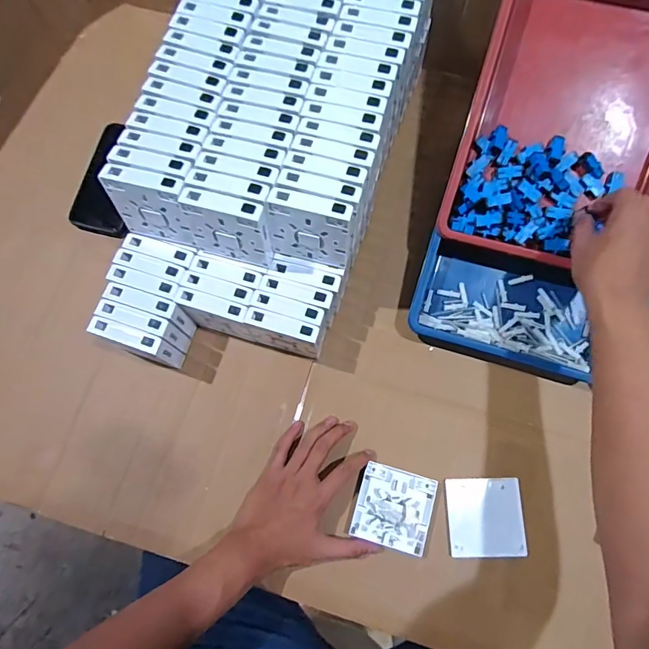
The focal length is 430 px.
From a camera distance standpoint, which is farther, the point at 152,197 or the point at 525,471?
the point at 525,471

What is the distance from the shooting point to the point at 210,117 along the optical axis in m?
0.47

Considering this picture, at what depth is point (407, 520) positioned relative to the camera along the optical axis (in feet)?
1.63

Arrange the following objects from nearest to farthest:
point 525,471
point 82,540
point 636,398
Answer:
point 636,398
point 525,471
point 82,540

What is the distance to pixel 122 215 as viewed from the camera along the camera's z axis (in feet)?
1.63

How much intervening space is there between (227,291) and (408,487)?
0.32 metres

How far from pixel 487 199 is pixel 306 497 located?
0.41 metres

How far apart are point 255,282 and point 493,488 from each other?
37.0 cm

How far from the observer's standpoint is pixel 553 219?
53.2 cm

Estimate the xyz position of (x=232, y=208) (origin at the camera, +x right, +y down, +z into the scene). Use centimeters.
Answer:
(-9.1, -11.5, 44.1)

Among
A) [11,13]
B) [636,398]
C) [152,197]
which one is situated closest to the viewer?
[636,398]

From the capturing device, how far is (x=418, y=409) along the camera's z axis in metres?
0.55

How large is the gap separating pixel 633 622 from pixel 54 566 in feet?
4.37

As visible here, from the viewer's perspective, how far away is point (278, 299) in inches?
19.93

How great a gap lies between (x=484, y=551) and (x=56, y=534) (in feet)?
3.87

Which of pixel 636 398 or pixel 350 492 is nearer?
pixel 636 398

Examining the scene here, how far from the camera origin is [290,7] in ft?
1.67

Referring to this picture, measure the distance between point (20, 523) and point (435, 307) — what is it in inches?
51.31

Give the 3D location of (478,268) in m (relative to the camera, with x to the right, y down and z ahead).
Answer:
(0.202, -0.073, 0.569)

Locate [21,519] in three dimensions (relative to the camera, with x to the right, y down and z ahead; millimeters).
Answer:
(-852, 551, 1209)

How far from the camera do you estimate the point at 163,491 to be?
529mm

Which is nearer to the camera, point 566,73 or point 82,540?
point 566,73

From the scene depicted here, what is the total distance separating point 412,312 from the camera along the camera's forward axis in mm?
548
